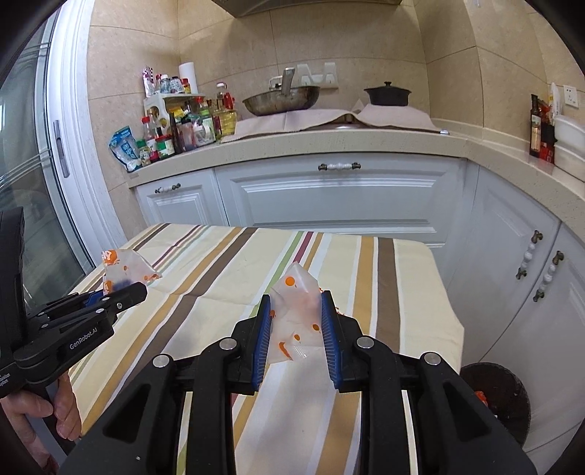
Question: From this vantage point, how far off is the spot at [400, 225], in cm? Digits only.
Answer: 67.6

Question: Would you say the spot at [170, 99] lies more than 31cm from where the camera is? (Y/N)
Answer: Y

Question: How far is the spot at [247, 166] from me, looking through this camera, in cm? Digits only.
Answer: 63.8

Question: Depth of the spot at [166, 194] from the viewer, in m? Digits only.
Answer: 0.718

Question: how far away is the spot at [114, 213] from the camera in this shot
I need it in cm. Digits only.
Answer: 63.9

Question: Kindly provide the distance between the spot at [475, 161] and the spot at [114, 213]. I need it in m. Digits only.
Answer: 1.211

